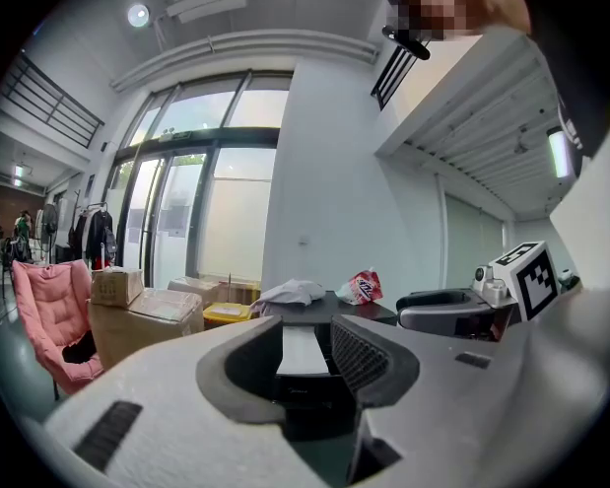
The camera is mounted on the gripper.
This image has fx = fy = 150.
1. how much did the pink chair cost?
i can't tell the chair's price from a photo.
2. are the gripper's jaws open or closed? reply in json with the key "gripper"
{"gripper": "open"}
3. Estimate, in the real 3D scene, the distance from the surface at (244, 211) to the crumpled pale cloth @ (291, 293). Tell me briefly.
The distance is about 1.34 metres.
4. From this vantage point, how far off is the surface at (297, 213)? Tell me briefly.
That's 1.43 metres.
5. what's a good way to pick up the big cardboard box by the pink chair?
support it from underneath, both sides
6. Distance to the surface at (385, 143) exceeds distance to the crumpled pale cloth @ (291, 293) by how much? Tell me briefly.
0.70 metres.
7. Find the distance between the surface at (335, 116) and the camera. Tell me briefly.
About 1.54 metres.
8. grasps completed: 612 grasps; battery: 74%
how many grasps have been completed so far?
612 grasps have been completed so far.
